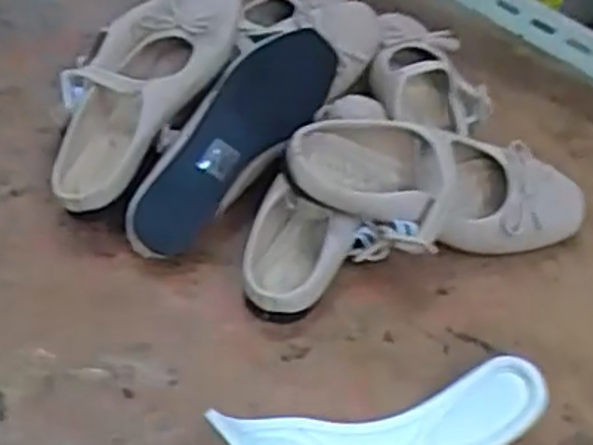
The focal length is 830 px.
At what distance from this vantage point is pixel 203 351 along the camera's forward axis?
56.9cm

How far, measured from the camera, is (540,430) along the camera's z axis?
54.6 cm

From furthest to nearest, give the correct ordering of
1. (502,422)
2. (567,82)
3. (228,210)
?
(567,82), (228,210), (502,422)

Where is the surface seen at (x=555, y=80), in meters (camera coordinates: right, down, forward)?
(0.241, -0.132, 0.802)

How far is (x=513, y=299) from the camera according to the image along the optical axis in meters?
0.63

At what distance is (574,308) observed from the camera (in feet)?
2.09

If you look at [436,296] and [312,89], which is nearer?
[436,296]

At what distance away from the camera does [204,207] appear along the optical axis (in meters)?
0.65

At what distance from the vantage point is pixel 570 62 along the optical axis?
2.601ft

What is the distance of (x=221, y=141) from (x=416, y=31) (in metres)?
0.26

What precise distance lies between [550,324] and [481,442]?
14.0 centimetres

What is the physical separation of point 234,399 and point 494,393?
167mm

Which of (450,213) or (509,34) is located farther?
(509,34)

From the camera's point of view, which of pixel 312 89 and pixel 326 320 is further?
pixel 312 89

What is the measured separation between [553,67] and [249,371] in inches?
17.33

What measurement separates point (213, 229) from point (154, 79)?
0.427 ft

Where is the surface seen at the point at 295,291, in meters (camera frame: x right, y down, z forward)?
(-0.001, 0.048, 0.575)

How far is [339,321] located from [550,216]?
0.19 metres

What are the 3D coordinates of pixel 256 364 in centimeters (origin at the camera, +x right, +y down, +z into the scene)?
(-2.8, 9.8, 56.8)

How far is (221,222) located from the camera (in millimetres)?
654

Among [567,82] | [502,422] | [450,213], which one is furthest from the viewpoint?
[567,82]

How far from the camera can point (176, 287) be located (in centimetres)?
61.1

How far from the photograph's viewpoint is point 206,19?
676mm
